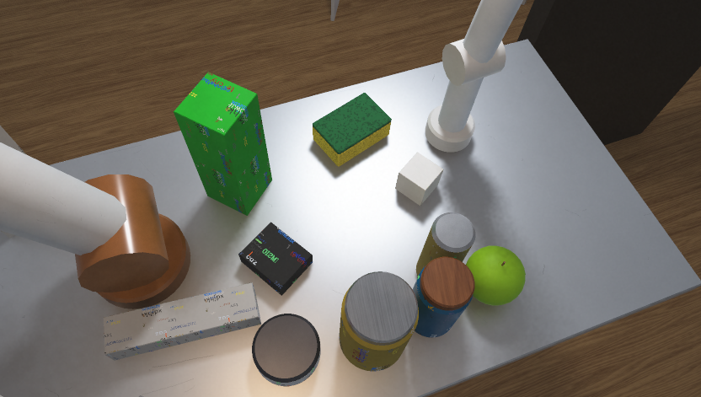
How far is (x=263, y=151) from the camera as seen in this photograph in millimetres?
724

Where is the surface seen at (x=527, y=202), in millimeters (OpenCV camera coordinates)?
(269, 6, 805)

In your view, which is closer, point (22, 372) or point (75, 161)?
point (22, 372)

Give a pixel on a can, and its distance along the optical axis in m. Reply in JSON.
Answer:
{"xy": [286, 349], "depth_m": 0.650}

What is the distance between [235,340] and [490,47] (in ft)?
1.625

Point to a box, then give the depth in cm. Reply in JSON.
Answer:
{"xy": [275, 258], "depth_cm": 71.5}

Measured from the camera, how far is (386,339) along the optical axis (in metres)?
0.555

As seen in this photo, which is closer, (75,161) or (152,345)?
(152,345)

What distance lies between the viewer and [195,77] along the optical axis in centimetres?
206.1

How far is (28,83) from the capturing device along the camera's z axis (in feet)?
6.605

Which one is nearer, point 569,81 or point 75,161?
point 75,161

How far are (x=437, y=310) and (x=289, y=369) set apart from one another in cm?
19.4

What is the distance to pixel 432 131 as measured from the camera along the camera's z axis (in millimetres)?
823

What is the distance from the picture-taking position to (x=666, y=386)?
1.562 metres

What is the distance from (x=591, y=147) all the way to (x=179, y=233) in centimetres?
65.7

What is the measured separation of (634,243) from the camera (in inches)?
30.68

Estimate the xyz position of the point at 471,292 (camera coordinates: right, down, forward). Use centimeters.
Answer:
(13.7, 10.6, 59.6)

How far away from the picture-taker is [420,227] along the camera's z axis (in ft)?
2.552

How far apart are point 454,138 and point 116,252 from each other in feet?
1.651
